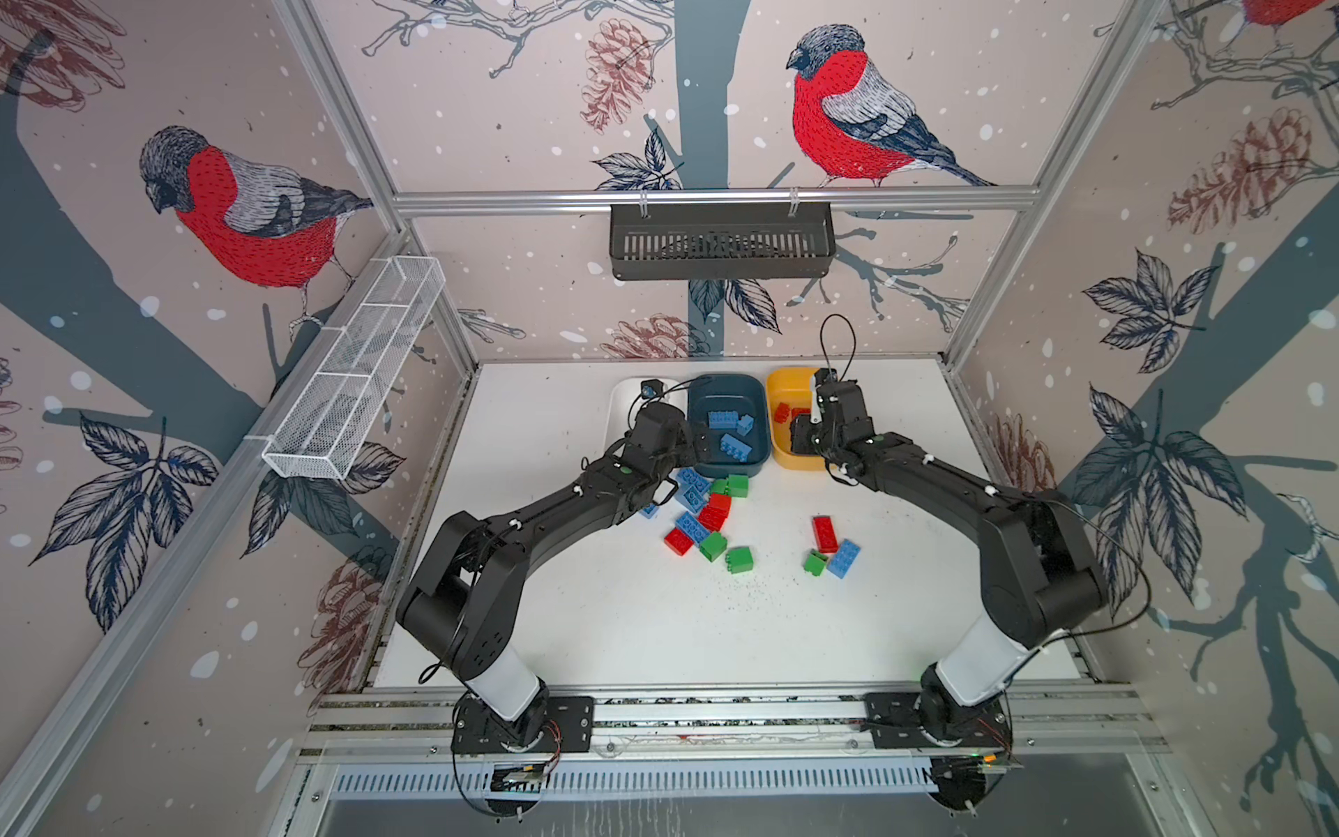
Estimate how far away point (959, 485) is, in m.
0.56
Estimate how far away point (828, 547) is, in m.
0.92
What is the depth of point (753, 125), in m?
0.88
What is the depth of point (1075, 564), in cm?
48.1
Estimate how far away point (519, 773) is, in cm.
71.9
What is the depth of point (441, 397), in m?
1.19
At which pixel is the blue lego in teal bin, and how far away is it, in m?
(720, 418), 1.098 m
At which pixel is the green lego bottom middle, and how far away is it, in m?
(715, 544), 0.906 m
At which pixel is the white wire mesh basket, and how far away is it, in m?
(322, 430), 0.714 m
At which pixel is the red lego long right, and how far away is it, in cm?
(827, 542), 91.4 cm
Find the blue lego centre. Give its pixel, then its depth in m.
(689, 522), 0.945 m
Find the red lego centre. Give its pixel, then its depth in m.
(713, 515), 0.950 m
